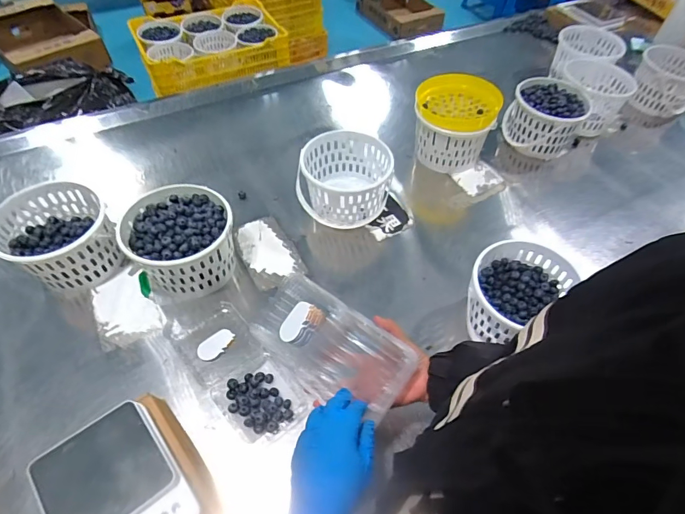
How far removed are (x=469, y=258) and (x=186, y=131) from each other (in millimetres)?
774

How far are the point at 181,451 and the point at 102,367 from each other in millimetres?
237

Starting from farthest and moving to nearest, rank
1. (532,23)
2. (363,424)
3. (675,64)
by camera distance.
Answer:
(532,23)
(675,64)
(363,424)

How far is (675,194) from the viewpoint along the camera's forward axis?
1.02m

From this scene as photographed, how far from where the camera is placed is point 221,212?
760 mm

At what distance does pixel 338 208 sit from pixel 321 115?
1.429ft

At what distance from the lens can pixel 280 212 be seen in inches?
36.07

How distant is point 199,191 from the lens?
2.567ft

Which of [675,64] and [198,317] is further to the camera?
[675,64]

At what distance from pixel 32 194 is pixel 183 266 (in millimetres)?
337

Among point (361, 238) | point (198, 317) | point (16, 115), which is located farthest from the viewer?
point (16, 115)

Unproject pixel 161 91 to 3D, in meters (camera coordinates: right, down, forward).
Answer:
(-0.769, -0.705, 1.901)

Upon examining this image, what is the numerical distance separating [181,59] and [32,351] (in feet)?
5.08

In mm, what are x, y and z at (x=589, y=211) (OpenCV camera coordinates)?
(577, -106, 947)

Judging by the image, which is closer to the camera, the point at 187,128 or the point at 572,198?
the point at 572,198

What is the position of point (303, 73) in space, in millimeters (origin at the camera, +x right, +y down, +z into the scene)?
(-104, -505, 1208)

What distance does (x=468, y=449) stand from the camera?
0.681ft

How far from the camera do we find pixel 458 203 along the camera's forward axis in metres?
0.94

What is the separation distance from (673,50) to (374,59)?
0.91 meters

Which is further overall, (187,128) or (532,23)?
(532,23)

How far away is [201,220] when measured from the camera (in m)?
0.74

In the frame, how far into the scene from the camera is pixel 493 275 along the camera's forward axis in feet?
2.27

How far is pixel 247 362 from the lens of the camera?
0.67m
